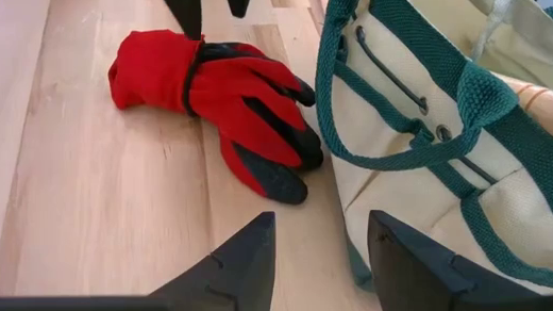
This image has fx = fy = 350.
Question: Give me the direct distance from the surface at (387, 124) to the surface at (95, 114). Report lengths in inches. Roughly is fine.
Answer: Roughly 9 inches

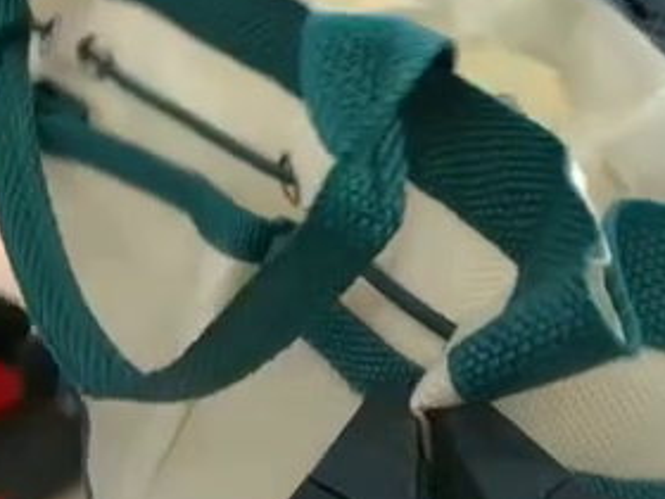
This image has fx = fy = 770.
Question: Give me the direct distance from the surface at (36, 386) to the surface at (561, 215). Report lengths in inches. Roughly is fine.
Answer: Roughly 7 inches

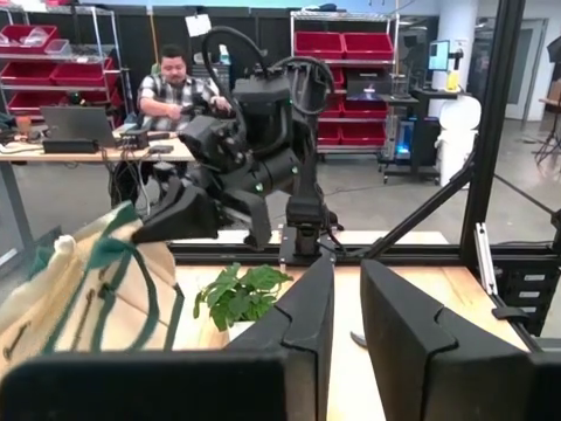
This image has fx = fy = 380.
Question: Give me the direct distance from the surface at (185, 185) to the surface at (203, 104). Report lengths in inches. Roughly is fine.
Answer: Roughly 100 inches

